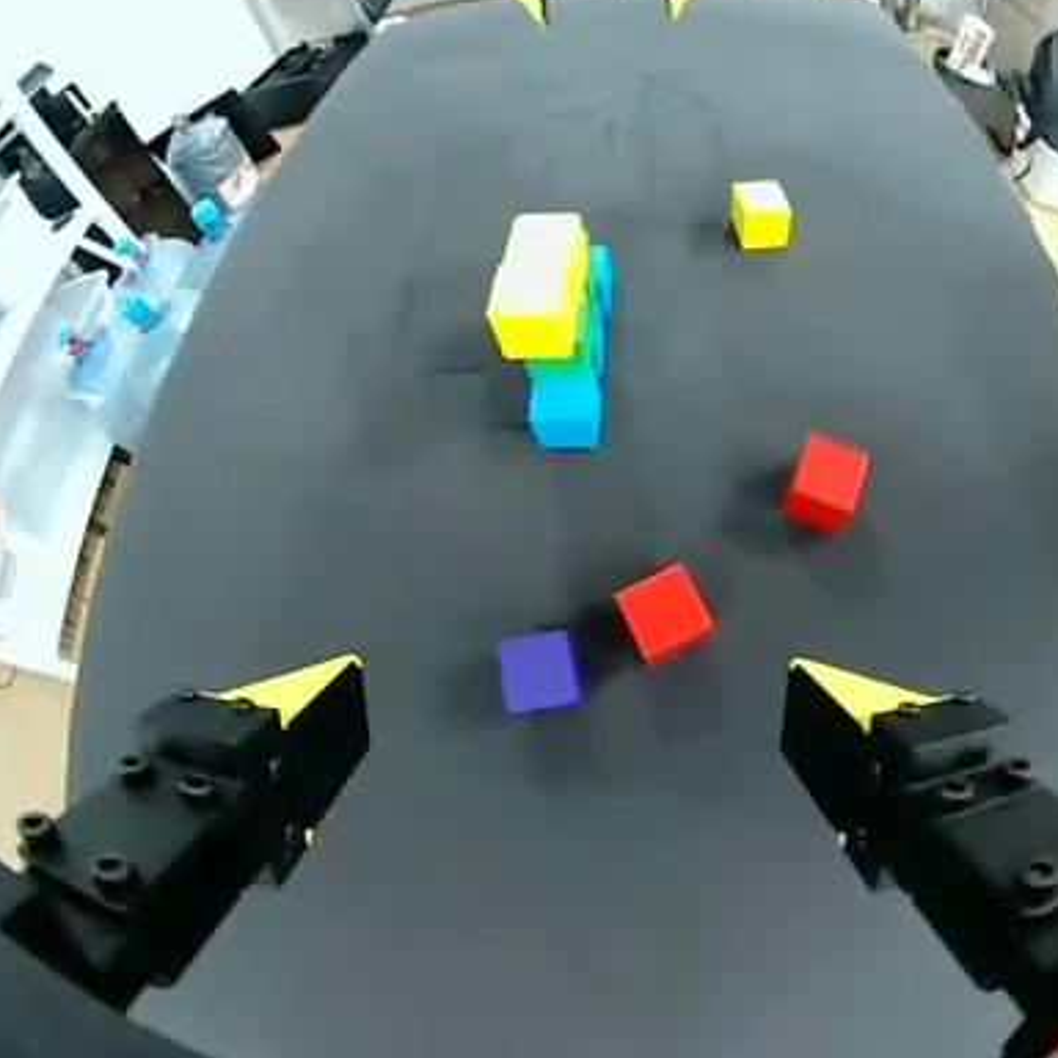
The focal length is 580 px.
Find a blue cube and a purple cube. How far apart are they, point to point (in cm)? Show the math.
Blue cube: at (566, 400), depth ~ 27.2 cm
Purple cube: at (535, 665), depth ~ 22.3 cm
Offset in the image plane ~ 11.1 cm
Depth offset = 27.2 - 22.3 = 4.9 cm
Straight-line distance = sqrt(offset in the image plane**2 + depth offset**2) = sqrt(11.1**2 + 4.9**2) = 12.1 cm
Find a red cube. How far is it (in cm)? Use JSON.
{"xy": [830, 472], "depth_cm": 23.9}
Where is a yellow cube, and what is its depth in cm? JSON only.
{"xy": [756, 202], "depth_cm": 31.5}
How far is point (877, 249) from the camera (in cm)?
32.7
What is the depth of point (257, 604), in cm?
28.4
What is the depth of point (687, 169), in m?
0.382
